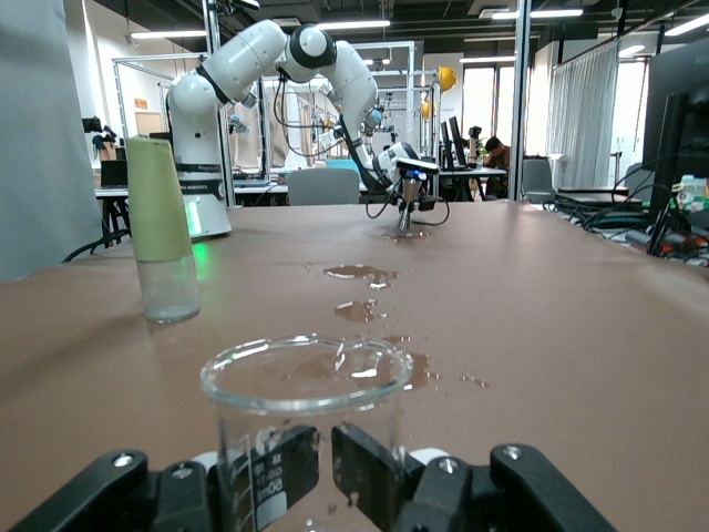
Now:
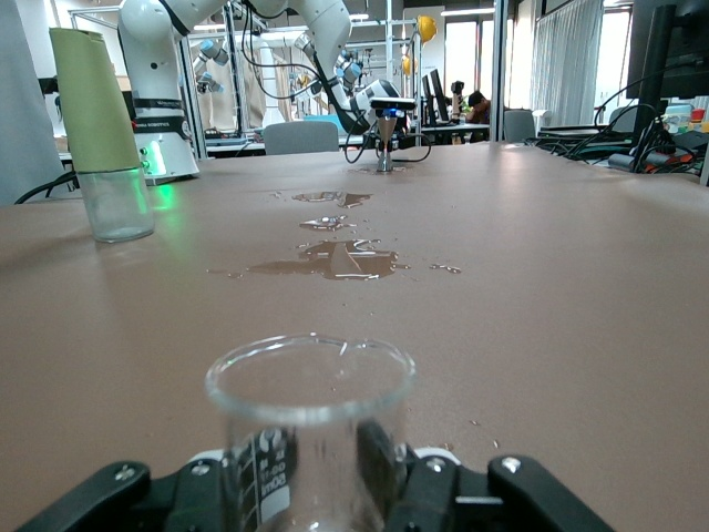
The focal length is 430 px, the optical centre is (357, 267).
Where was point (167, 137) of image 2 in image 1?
[204, 199]
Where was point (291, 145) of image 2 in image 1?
[314, 190]
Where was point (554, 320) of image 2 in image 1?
[575, 457]
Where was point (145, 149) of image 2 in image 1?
[183, 209]
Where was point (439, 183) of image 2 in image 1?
[461, 259]
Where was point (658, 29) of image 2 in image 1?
[671, 114]
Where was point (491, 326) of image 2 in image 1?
hidden
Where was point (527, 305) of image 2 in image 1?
[550, 435]
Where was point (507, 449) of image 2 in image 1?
out of view
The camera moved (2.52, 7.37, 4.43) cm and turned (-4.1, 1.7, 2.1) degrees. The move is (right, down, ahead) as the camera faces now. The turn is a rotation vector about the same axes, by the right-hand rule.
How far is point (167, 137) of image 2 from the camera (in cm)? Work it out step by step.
Same point in image 1: (204, 199)
Lens distortion: small
Without the rotation = (204, 199) rotated by (4.1, -1.7, -2.1) degrees = (184, 172)
Disparity in y = 172 − 137 = 35 px
Pixels from centre = 172 − 267 = -95 px
Depth = (focal length × move down − pixels from centre × move ahead) ÷ disparity = (430 × 7.37 − (-95) × 4.43) ÷ 35 = (3169.1 − (-420.85)) ÷ 35 = 3589.95 ÷ 35 = 102.6 cm
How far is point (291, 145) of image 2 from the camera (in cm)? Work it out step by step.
Same point in image 1: (314, 190)
Lens distortion: small
Without the rotation = (314, 190) rotated by (4.1, -1.7, -2.1) degrees = (297, 159)
Disparity in y = 159 − 145 = 14 px
Pixels from centre = 159 − 267 = -108 px
Depth = (focal length × move down − pixels from centre × move ahead) ÷ disparity = (430 × 7.37 − (-108) × 4.43) ÷ 14 = (3169.1 − (-478.44)) ÷ 14 = 3647.54 ÷ 14 = 260.5 cm
